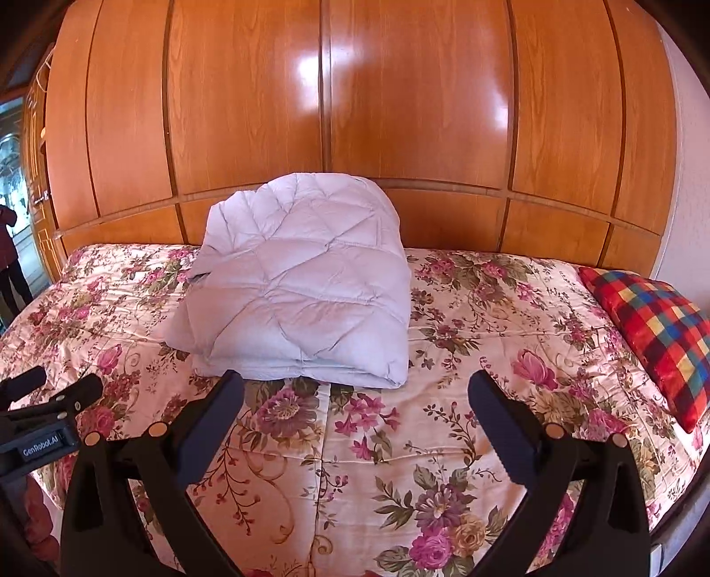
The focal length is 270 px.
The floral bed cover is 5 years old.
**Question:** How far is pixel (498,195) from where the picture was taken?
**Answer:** Around 0.511 m.

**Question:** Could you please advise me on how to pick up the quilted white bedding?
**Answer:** Grip a thick fold of the fabric firmly and lift it slowly so that it doesn't unfold or snag.

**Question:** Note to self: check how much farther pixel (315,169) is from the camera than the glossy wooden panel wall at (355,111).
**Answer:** Around 0.072 m.

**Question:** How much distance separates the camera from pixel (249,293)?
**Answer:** Around 0.250 m.

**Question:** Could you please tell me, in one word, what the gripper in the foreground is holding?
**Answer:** Nothing

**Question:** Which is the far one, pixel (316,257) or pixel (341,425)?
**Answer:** Pixel (316,257).

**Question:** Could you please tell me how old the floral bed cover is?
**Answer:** It is 5 years old.

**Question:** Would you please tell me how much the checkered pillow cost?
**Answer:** Sorry, I can't tell from the photo.

